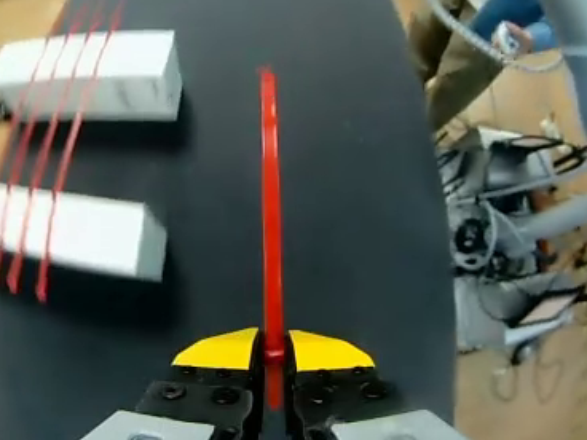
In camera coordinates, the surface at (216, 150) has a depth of 44 centimetres.
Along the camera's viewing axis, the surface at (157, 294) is 38 centimetres out.
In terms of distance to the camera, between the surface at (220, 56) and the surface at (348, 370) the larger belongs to the surface at (220, 56).
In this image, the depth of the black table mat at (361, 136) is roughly 48 centimetres.
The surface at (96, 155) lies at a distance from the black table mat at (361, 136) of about 38 centimetres.
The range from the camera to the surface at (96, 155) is 40 centimetres.
